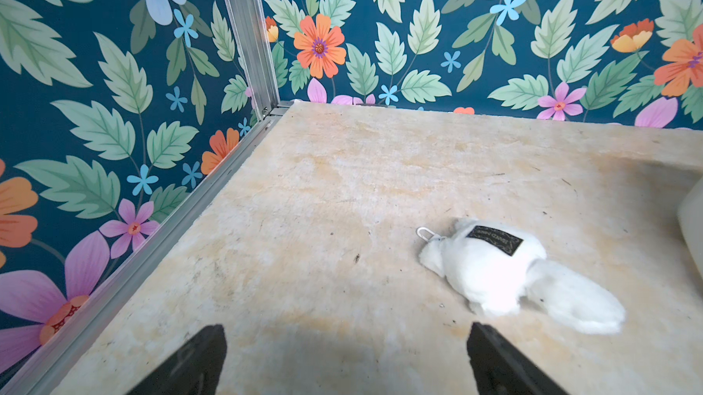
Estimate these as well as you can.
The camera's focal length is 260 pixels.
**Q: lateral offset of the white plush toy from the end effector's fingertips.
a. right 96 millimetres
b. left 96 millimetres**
a. right 96 millimetres

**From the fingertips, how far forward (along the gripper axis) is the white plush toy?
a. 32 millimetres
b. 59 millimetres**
b. 59 millimetres

